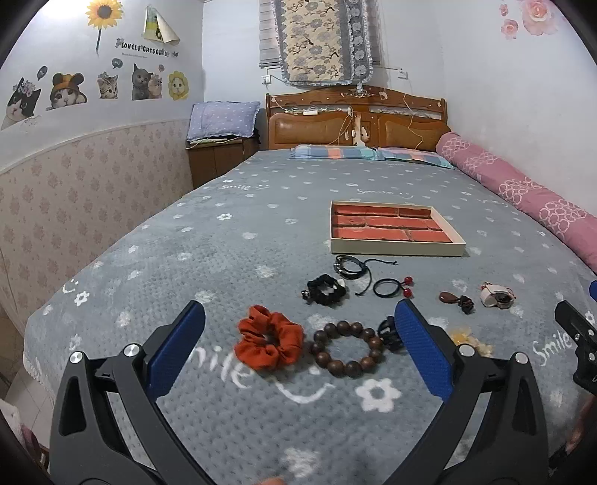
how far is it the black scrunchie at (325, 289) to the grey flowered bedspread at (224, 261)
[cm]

Around 21.4cm.

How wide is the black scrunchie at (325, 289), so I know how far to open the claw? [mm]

The black scrunchie at (325, 289): about 66mm.

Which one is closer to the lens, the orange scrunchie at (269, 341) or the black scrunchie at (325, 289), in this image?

The orange scrunchie, it seems.

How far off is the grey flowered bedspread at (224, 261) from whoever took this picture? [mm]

I'd estimate 458mm.

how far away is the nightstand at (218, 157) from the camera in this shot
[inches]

74.6in.

